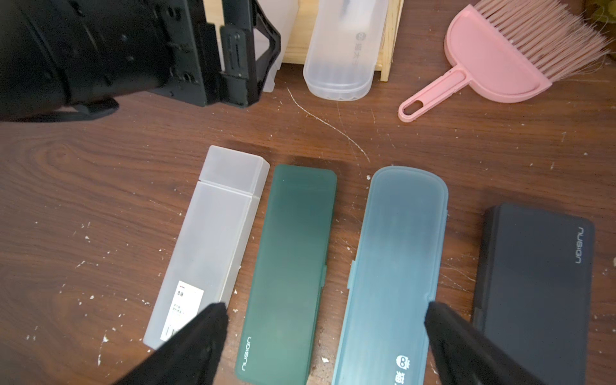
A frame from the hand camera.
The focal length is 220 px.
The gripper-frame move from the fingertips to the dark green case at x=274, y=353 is 40 millimetres left, 129 millimetres down and 56 millimetres forward.
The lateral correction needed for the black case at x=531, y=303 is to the right.
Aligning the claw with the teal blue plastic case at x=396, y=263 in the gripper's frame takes 77 millimetres right and 62 millimetres down.
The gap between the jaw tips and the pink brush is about 335 millimetres.
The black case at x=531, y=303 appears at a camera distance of 176 millimetres.
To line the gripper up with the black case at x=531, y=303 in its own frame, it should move 175 millimetres right and 66 millimetres down.
